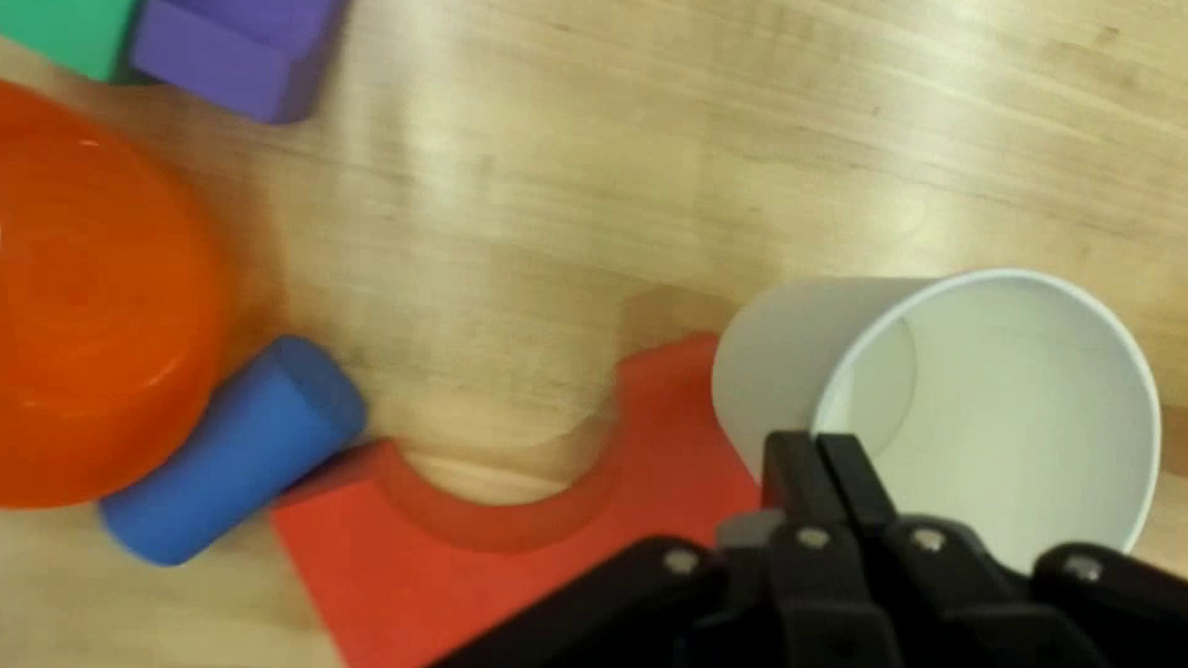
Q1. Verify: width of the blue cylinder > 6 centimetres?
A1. No

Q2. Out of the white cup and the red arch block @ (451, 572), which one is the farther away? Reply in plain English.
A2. Probably the red arch block.

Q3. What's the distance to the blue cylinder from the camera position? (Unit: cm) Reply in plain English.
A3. About 27.1 centimetres.

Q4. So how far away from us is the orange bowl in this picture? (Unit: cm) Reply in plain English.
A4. Depth: 28.3 centimetres.

